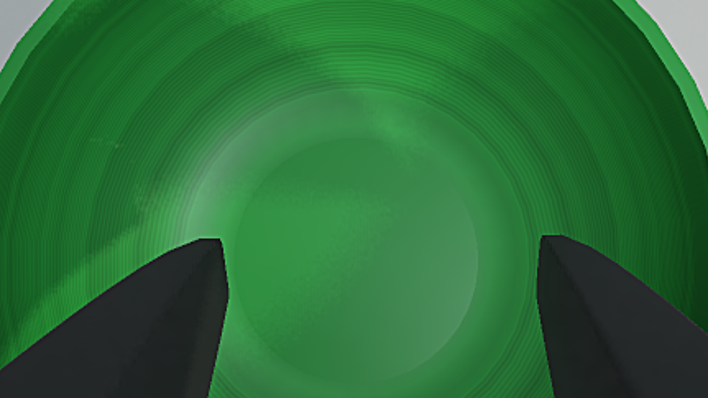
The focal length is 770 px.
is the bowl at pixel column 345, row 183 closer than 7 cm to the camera no
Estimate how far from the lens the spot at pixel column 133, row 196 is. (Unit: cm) 17.0
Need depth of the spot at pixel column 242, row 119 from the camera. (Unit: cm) 17.6
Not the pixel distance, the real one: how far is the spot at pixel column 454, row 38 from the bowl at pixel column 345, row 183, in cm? 4.0
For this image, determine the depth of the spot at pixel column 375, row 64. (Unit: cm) 17.3
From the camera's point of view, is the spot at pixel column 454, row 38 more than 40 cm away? no
